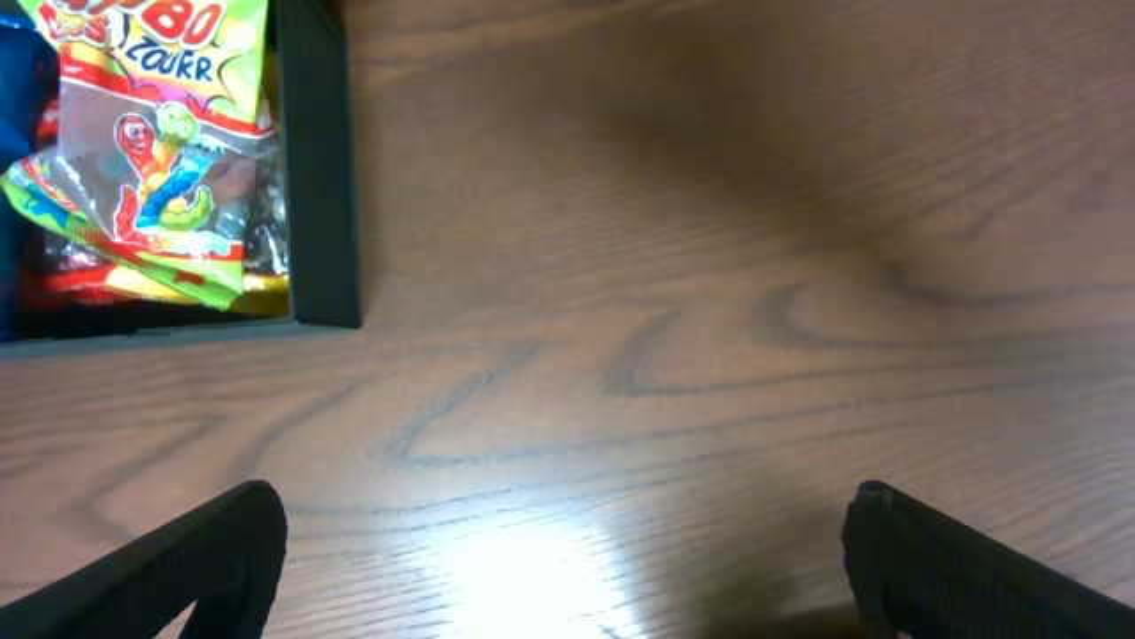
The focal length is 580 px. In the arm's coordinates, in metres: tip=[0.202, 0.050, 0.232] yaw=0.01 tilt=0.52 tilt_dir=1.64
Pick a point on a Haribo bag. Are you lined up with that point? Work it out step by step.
Haribo bag: at (148, 171)
Spot straight below the gripper: (578, 416)
Error right in the image: about -0.198 m
Error up in the image: about 0.117 m
Image right, in the arm's axes = (cos(yaw), sin(yaw)) = (cos(0.01), sin(0.01)) = (1.000, 0.010)
Image up, in the arm's axes = (-sin(yaw), cos(yaw)) = (-0.010, 1.000)
Move = error right * image right + error up * image up = -0.198 * (1.000, 0.010) + 0.117 * (-0.010, 1.000) = (-0.199, 0.115) m
Goal = tip + move = (0.202, 0.050) + (-0.199, 0.115) = (0.003, 0.165) m
Length of the move = sqrt((-0.199)^2 + 0.115^2) = 0.230 m
Lined up (within 0.02 m)? 0.230 >= 0.02, so no
